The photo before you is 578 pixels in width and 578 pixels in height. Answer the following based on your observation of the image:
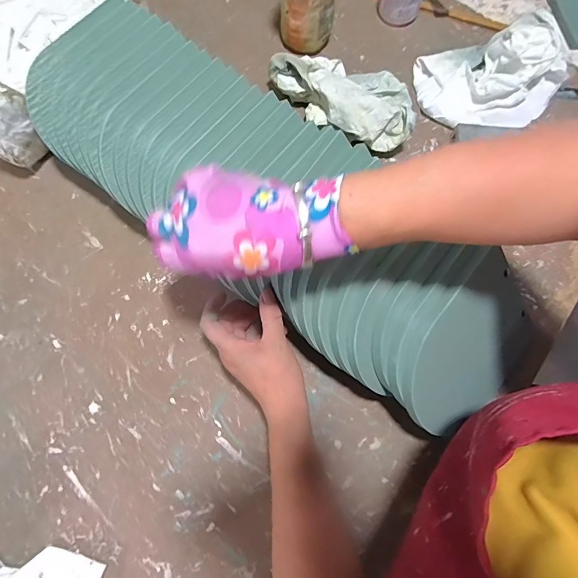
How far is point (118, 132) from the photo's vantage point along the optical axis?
0.365 metres

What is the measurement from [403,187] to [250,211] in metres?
0.103

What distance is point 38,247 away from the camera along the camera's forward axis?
0.438 m

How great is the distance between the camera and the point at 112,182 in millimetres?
373

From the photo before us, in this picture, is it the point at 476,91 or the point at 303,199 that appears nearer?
the point at 303,199

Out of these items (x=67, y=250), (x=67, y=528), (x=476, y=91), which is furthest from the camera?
(x=476, y=91)

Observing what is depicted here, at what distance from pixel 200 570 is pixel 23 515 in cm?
18.4

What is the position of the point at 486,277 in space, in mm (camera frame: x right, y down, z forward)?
(190, -11, 354)

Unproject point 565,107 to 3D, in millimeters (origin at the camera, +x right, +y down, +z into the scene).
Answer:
(391, -257, 520)

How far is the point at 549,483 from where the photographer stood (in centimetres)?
21.4

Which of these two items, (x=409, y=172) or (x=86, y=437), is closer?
(x=409, y=172)

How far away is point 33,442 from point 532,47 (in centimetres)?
75.9

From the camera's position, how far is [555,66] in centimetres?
50.6

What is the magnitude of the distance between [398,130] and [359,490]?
41.6cm

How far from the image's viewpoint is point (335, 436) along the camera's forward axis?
15.45 inches

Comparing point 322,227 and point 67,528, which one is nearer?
point 322,227

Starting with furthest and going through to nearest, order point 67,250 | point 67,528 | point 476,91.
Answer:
point 476,91, point 67,250, point 67,528

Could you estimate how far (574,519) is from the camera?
0.196 m

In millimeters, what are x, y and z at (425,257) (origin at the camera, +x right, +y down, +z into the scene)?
(124, -29, 334)

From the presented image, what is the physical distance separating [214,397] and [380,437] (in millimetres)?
183

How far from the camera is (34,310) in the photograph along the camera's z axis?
418 mm

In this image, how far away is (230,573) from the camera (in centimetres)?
35.7

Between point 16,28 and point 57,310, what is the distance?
30.1 cm
